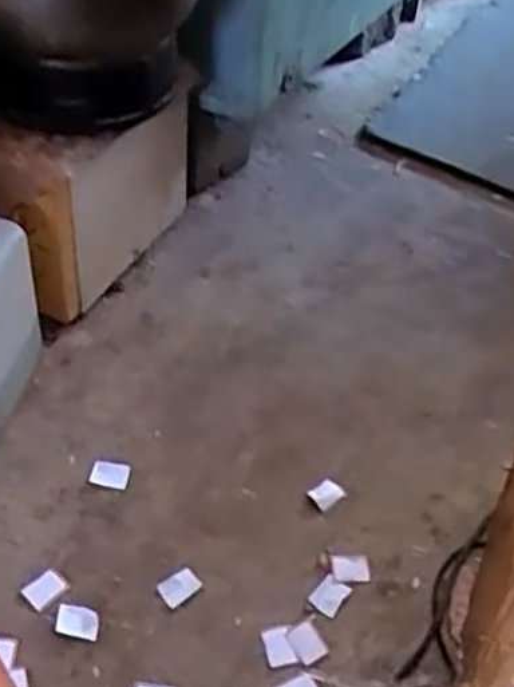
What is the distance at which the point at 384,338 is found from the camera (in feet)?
4.249

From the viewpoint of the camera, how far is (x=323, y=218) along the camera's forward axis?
152.2 centimetres

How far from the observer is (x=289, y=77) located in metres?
1.391

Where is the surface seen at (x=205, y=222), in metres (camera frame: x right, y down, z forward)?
(-0.085, -0.198, 1.491)

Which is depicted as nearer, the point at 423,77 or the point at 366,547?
the point at 366,547

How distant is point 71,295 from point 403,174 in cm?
67.2

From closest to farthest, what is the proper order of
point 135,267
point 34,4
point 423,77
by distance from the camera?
point 34,4 < point 135,267 < point 423,77

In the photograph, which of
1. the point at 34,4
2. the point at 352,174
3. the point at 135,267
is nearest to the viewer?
the point at 34,4

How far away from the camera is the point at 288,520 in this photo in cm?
109.6

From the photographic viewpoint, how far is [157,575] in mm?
1047

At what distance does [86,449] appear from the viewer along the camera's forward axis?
1164 millimetres

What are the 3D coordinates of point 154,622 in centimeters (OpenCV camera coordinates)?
(-11.4, 31.1, 99.7)

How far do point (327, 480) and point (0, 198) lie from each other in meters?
0.546

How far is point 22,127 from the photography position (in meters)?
1.131

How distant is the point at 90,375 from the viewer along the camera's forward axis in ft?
4.157

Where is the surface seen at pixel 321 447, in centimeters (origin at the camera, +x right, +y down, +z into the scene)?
(8.5, 13.7, 117.3)

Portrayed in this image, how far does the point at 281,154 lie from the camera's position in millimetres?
1615

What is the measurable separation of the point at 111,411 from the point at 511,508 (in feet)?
2.250

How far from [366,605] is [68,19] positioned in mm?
750

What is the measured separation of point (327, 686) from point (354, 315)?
1.830 feet

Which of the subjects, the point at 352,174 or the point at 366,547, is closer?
the point at 366,547

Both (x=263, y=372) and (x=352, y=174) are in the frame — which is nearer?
(x=263, y=372)

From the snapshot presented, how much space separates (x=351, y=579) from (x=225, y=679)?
19.3 centimetres
